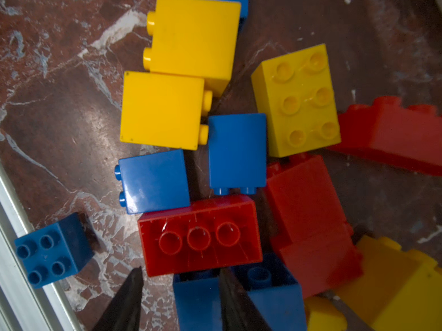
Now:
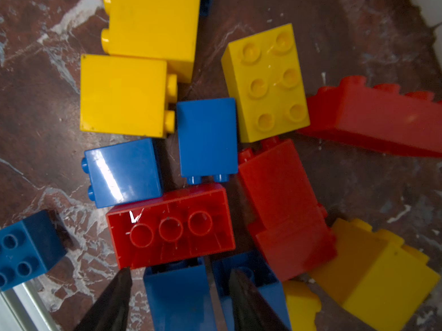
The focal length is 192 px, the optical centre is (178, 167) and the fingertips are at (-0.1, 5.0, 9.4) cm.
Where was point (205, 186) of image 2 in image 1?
[232, 198]
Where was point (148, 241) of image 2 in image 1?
[176, 249]
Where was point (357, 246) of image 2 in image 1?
[385, 265]
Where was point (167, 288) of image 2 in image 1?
[193, 297]
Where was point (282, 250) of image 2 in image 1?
[307, 265]
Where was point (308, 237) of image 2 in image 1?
[333, 254]
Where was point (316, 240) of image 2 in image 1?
[341, 257]
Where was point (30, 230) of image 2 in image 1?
[64, 231]
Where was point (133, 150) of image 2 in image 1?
[165, 161]
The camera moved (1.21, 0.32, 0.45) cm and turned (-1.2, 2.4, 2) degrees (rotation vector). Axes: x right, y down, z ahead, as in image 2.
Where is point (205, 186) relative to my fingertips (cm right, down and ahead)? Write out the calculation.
Match in image 1: (232, 198)
Lens distortion: small
Without the rotation = (232, 198) rotated by (1.2, -2.4, -2) degrees = (224, 192)
Shift in x = 224 − 205 = 19 px
Pixels from centre = 224 − 178 = 46 px
Depth = (focal length × move right − pixels from centre × move ahead) / shift = (192 × 1.21 − 46 × 0.45) / 19 = (232.32 − 20.7) / 19 = 211.62 / 19 = 11.1 cm
Right of the camera = (x − centre x) × depth / focal length = (205 − 178) × 11.1 / 192 = 1.6 cm
Down from the camera = (y − centre y) × depth / focal length = (186 − 167) × 11.1 / 192 = 1.1 cm
From the fingertips = (right, down, depth) − fingertips = (1.6, 1.1, 11.1) − (-0.1, 5.0, 9.4) = (1.7, -3.9, 1.7) cm
Between the fingers? no
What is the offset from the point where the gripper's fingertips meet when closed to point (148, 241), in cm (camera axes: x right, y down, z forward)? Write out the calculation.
Match in image 1: (176, 249)
Lens distortion: small
Without the rotation = (176, 249) rotated by (1.2, -2.4, -2) degrees = (171, 245)
Shift in x = 171 − 148 = 23 px
Pixels from centre = 171 − 178 = -7 px
Depth = (focal length × move right − pixels from centre × move ahead) / shift = (192 × 1.21 − (-7) × 0.45) / 23 = (232.32 − (-3.15)) / 23 = 235.47 / 23 = 10.2 cm
Right of the camera ≈ -1.6 cm
Down from the camera ≈ 3.7 cm
From the fingertips = (right, down, depth) − fingertips = (-1.6, 3.7, 10.2) − (-0.1, 5.0, 9.4) = (-1.5, -1.3, 0.8) cm
Between the fingers? maybe
